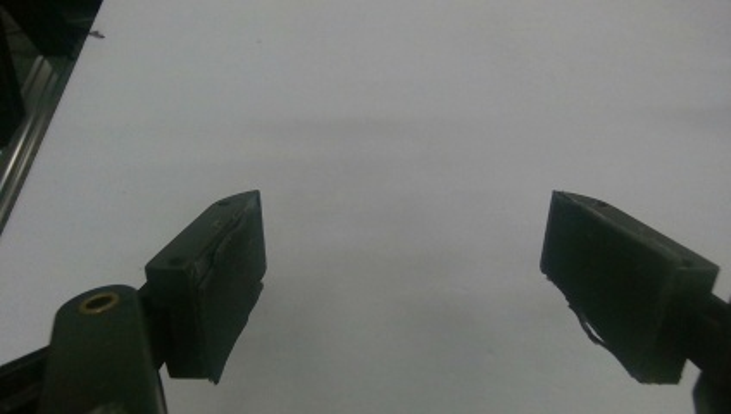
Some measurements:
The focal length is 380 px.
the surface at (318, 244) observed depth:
0.135 m
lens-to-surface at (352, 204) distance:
0.143 m
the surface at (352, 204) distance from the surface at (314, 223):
0.016 m
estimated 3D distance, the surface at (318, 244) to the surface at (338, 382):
0.046 m
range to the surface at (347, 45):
0.187 m
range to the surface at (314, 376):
0.114 m
